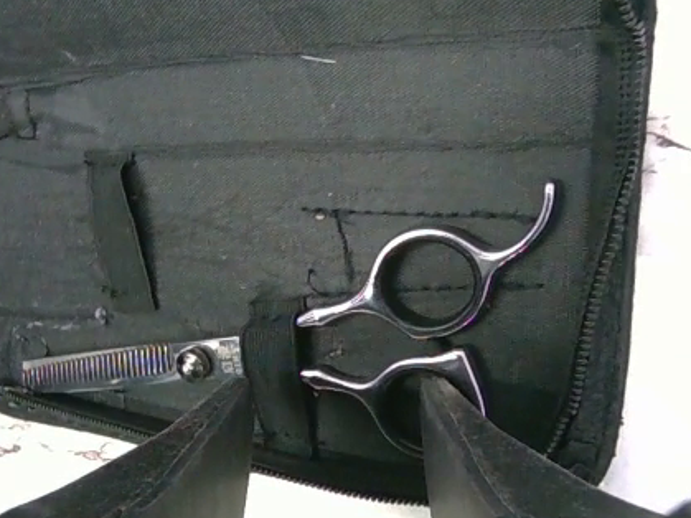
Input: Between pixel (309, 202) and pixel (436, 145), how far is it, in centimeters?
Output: around 3.3 centimeters
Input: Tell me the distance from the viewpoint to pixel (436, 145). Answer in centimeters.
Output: around 14.1 centimeters
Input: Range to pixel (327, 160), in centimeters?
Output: around 15.2 centimeters
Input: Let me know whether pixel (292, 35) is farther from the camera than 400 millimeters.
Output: no
